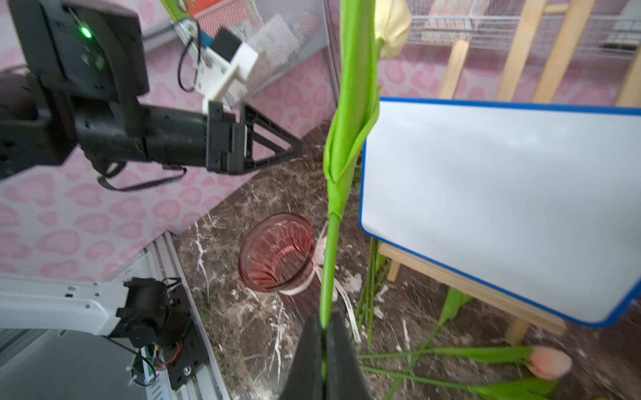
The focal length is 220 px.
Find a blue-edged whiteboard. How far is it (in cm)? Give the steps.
Pixel: (501, 189)
Opposite edges: (499, 289), (507, 103)
Apparent size = sqrt((507 - 499)^2 + (289 - 103)^2) = 186 px
Real size: about 21.5 cm
Distance = focal length * real size / apparent size = 220 * 21.5 / 186 = 25.4 cm
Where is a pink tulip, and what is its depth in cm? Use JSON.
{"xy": [551, 361], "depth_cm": 28.0}
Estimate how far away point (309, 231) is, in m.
0.273
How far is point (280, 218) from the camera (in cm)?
29.7
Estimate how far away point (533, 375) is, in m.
0.299
